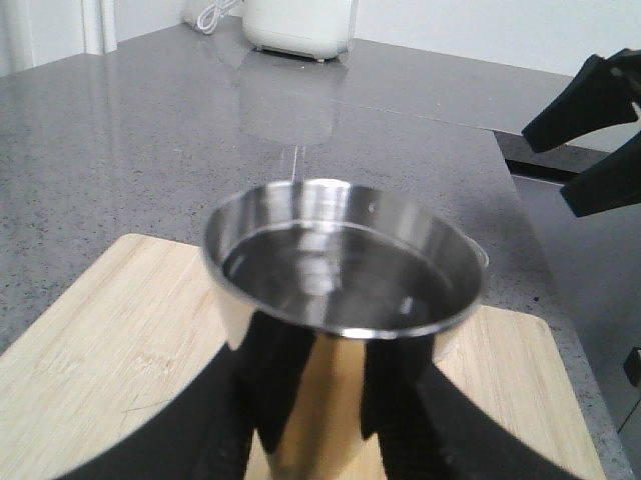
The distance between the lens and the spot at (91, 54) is 761 mm.
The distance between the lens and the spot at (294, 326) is 66 mm.
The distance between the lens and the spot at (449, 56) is 1209 mm.
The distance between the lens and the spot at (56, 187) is 405 mm.
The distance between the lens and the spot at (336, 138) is 602 mm.
